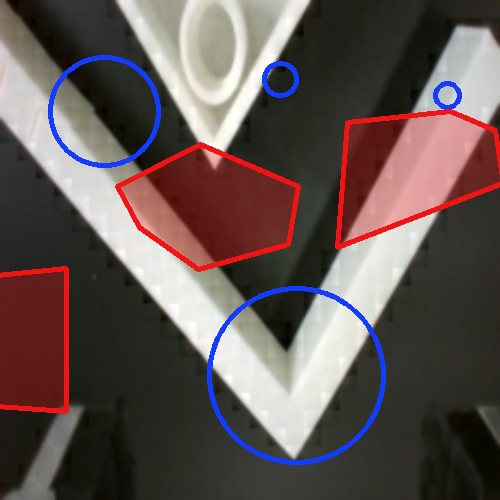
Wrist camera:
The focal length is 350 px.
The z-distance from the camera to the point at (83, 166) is 191 millimetres.
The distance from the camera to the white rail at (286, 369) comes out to 225 millimetres.
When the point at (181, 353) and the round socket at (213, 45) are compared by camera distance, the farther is the point at (181, 353).
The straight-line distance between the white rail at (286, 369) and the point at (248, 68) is 107 millimetres.
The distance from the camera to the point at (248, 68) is 200 millimetres.
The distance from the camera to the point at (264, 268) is 227 millimetres.
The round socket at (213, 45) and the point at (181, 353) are 116 millimetres apart.
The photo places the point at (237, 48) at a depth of 177 millimetres.
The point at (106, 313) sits 236 millimetres from the camera.
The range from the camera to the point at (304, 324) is 229 millimetres.
